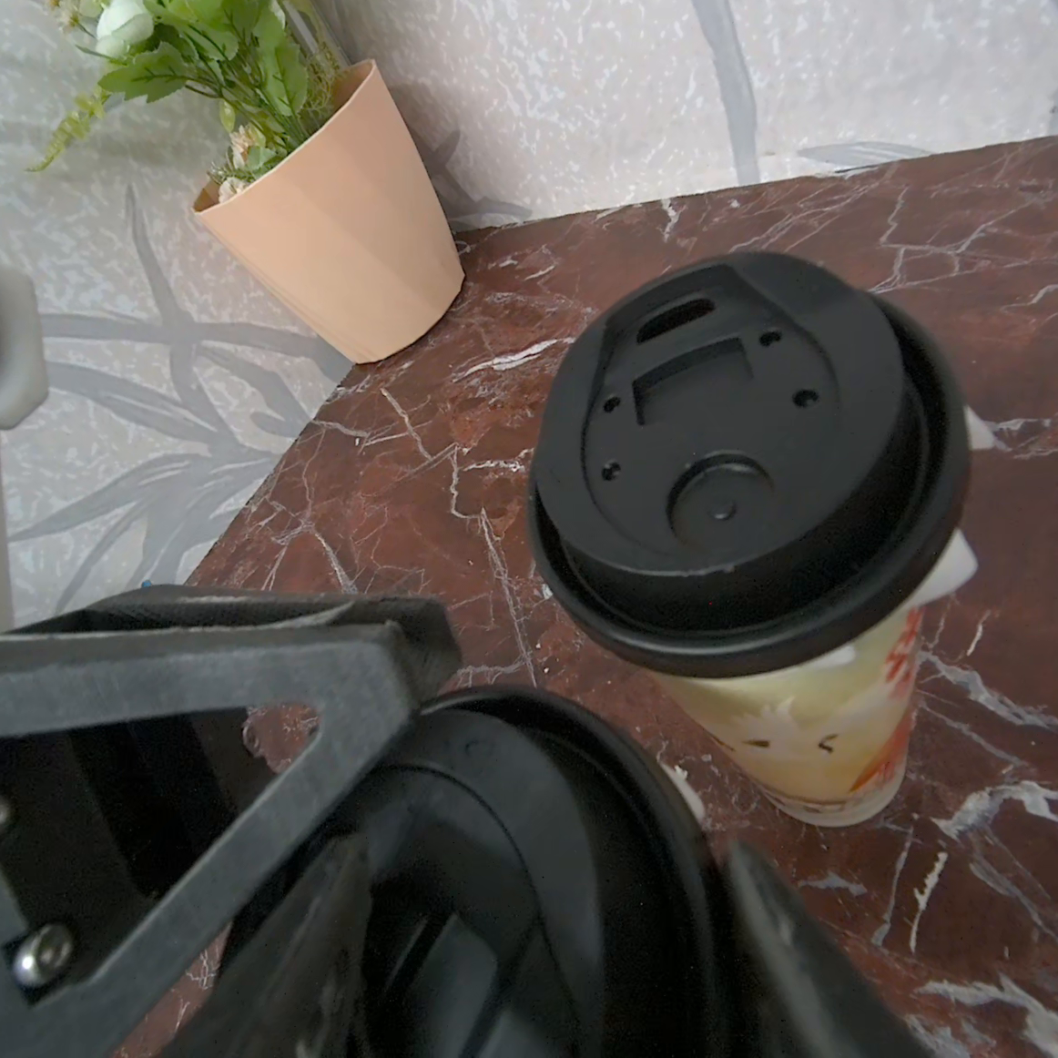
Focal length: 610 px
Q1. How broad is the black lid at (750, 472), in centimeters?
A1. In reality, the black lid at (750, 472) is 8.5 centimeters wide.

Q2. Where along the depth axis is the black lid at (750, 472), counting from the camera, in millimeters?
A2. Measured from the camera, the black lid at (750, 472) is 112 millimeters away.

